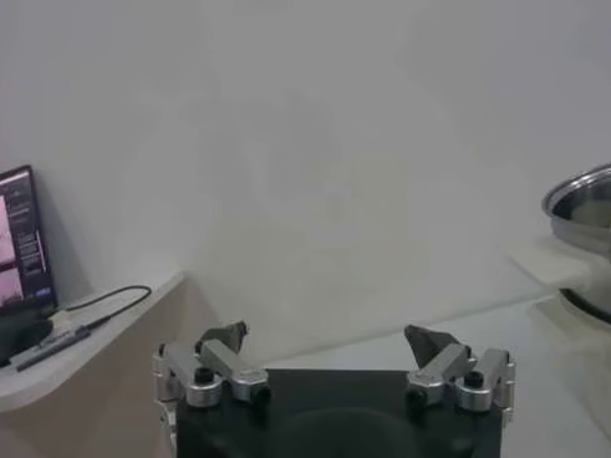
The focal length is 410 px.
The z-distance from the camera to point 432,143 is 62.6 centimeters.
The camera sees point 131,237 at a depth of 74.4 centimeters.
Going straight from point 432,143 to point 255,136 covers 28.0 centimeters.
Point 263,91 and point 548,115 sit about 43.0 centimeters from each other.
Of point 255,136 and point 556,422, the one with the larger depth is point 255,136.
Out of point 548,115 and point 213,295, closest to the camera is point 548,115.
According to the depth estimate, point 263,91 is 66.1 centimeters from the camera.
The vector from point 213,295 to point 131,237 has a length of 18.4 centimeters.
